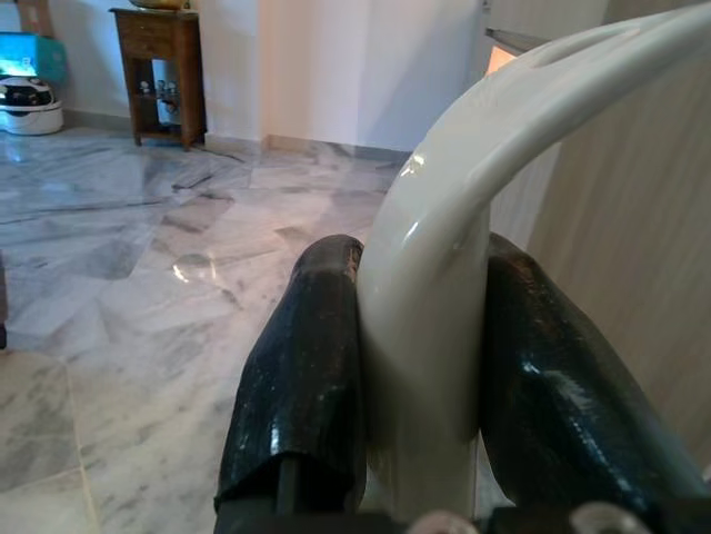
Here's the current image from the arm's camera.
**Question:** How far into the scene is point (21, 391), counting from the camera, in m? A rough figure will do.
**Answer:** around 1.00 metres

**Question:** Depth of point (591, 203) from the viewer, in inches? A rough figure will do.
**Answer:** around 26 inches

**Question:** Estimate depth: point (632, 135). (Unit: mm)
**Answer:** around 592 millimetres

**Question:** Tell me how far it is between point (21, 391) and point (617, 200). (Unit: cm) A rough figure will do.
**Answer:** around 123 centimetres

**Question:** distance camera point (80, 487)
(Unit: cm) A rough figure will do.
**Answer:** around 83 centimetres

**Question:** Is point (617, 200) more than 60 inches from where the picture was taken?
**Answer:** nope

